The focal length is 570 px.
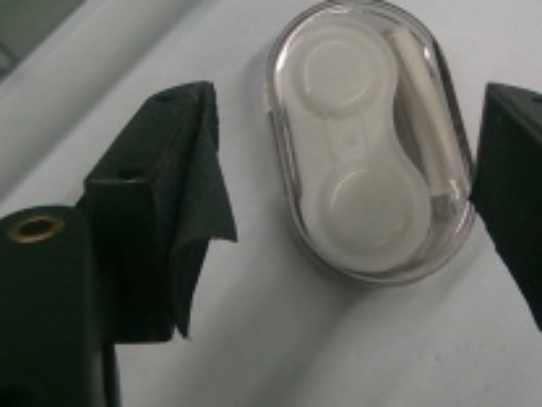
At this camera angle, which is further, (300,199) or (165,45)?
(165,45)

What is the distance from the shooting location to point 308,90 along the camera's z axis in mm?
118

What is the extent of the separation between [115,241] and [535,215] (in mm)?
58

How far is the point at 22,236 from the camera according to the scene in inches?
2.88

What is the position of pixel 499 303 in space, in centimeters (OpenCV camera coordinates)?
(5.3, 2.3, 12.9)

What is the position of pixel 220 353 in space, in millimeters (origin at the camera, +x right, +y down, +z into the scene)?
(-11, 32, 127)

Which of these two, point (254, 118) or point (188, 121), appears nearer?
point (188, 121)

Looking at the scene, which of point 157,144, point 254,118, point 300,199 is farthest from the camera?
point 254,118

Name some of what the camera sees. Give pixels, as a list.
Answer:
- clear oval case (371, 142)

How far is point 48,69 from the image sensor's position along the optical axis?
5.42 inches

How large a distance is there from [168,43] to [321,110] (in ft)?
0.152

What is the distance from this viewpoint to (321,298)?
129mm

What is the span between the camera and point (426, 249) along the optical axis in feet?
0.374

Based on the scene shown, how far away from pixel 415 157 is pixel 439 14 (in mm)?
48

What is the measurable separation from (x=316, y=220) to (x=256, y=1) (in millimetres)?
63

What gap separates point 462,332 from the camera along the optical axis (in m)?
0.128

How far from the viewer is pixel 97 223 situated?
0.075 meters

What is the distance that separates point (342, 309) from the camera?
5.08 inches
